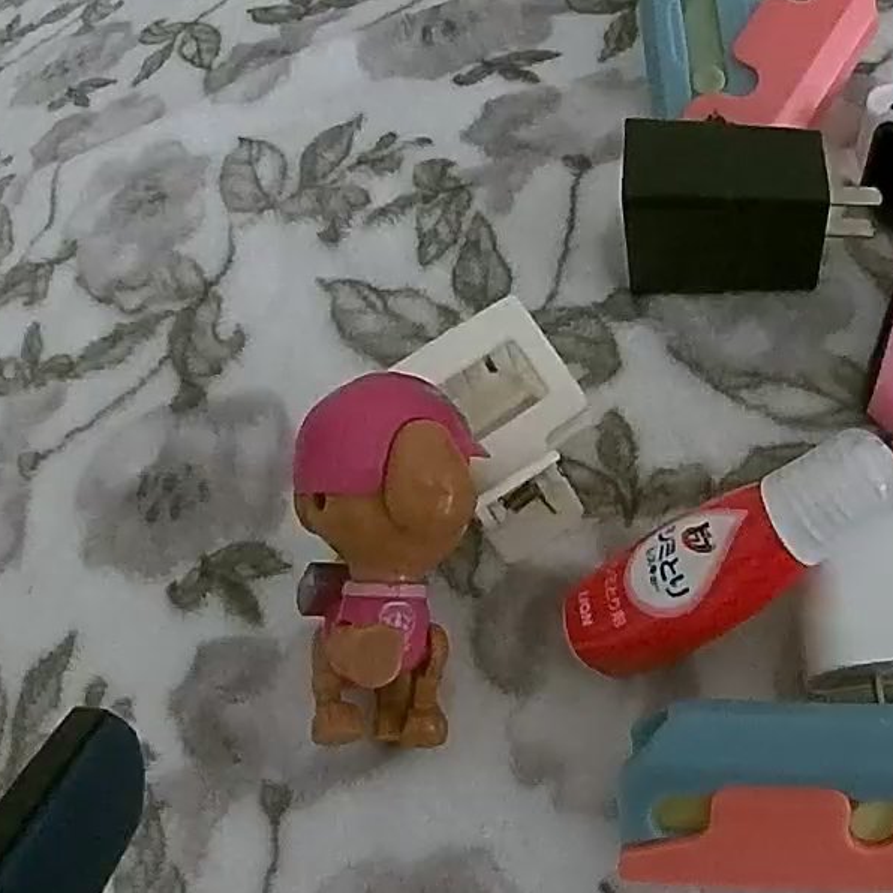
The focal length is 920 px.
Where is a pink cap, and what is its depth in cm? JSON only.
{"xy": [345, 441], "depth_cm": 17.5}
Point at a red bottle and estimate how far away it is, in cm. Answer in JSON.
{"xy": [743, 549], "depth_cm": 16.9}
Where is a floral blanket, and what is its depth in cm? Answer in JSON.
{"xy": [212, 116], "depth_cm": 32.3}
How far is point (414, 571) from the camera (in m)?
0.18
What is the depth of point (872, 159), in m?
0.23
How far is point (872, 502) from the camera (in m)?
0.16
